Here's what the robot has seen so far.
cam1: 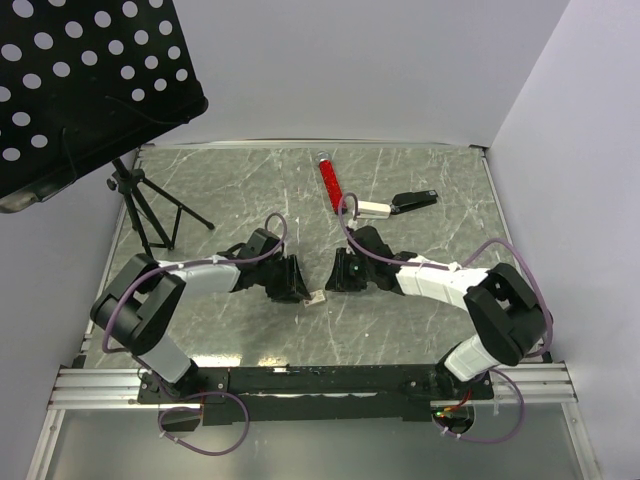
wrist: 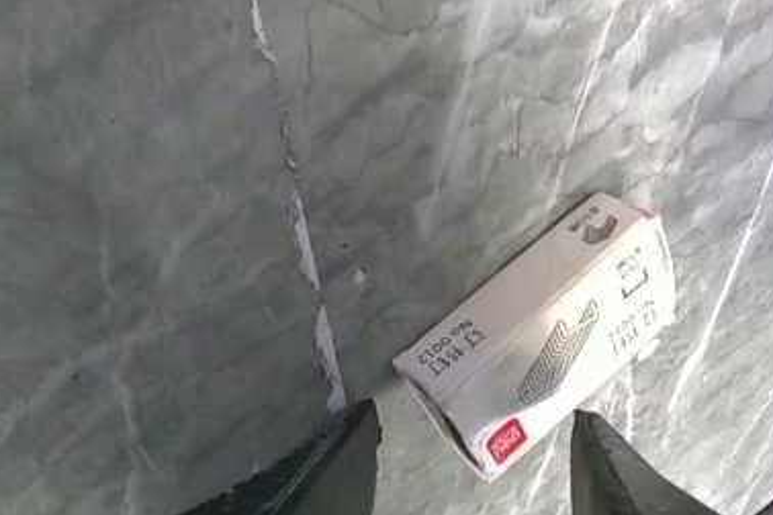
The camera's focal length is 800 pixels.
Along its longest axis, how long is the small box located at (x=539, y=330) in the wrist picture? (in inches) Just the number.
2.3
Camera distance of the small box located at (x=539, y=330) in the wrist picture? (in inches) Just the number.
6.0
